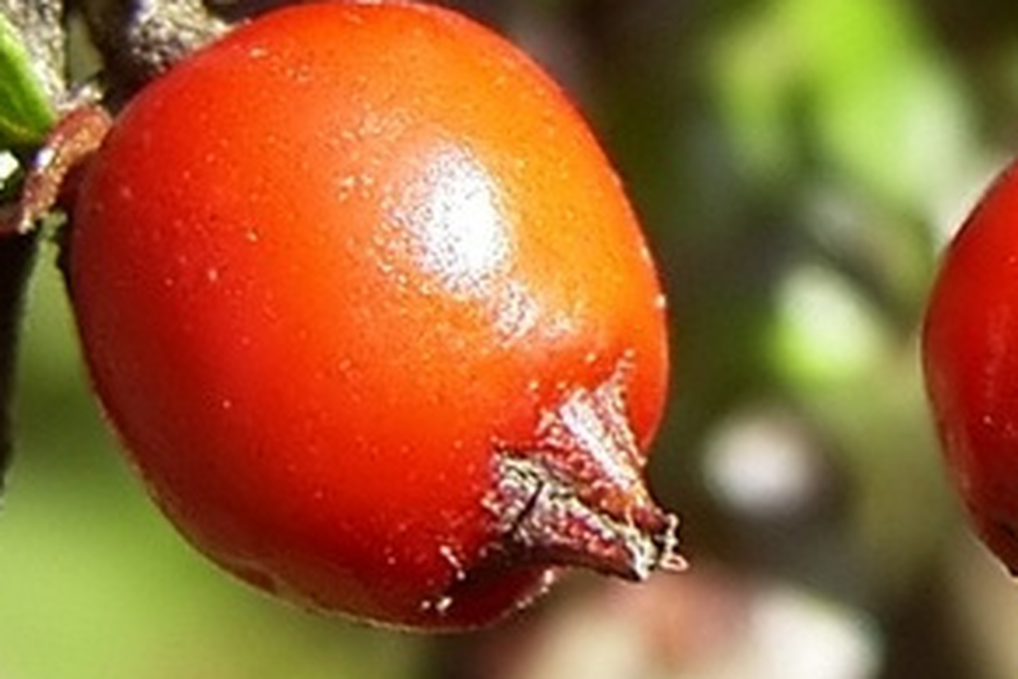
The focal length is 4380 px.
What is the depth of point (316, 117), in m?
0.07
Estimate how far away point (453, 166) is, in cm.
6.9
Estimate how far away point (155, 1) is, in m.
0.07
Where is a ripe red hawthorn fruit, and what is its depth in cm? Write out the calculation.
Pixel: (376, 316)
Opposite edges: (194, 57), (627, 575)
Size in the image = sqrt((627 - 194)^2 + (575 - 57)^2) = 675 px
Real size: about 1.1 cm
Distance from the camera = focal length * real size / size in the image = 4380 * 1.1 / 675 = 7.1 cm
